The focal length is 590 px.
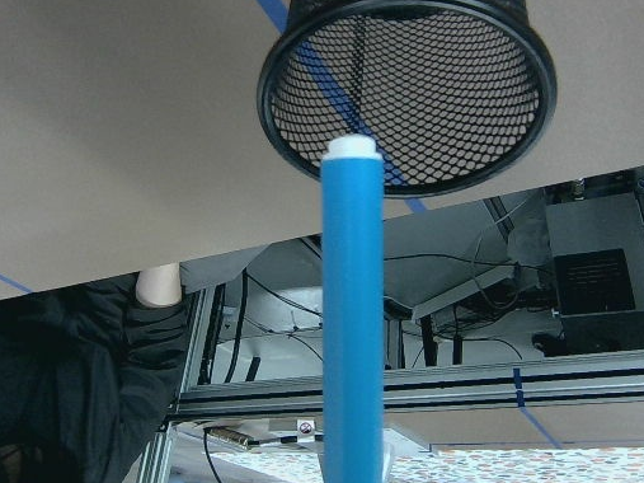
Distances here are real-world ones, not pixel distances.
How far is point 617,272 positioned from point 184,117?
1.361 meters

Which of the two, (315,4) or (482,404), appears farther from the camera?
(482,404)

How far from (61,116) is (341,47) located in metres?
0.197

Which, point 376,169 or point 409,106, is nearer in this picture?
point 376,169

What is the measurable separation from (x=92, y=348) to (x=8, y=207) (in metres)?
0.650

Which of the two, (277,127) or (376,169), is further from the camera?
(277,127)

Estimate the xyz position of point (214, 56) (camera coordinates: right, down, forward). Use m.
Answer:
(-0.057, -0.097, 0.303)

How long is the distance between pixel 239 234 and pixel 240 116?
0.143 metres

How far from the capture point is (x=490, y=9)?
0.153m

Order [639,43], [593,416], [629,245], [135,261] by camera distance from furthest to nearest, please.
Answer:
[629,245] > [593,416] > [135,261] > [639,43]

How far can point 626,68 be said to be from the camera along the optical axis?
29.0 centimetres

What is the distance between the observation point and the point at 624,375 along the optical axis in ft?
2.834

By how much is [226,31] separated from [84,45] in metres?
0.079

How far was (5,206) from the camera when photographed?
0.457 metres

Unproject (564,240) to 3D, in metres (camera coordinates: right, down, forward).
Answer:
(0.627, -0.002, 1.539)

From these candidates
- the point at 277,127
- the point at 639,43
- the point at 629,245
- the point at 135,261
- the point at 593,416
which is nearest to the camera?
the point at 277,127

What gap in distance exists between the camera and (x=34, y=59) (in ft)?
1.028

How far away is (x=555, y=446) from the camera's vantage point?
113.8 cm

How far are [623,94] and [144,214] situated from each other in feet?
1.089

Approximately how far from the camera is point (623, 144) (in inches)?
13.37

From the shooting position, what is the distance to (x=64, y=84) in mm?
330

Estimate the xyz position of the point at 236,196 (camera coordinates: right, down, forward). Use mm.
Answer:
(-61, -33, 419)

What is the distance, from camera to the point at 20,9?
284 mm
